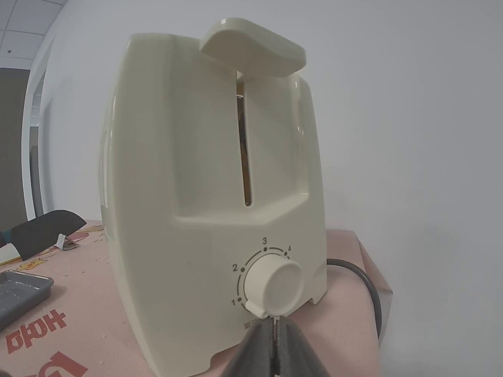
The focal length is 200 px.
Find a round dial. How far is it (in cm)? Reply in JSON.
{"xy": [273, 284], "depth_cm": 8.6}
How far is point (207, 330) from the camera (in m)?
0.081
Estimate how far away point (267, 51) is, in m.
0.066
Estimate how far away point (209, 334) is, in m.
0.081
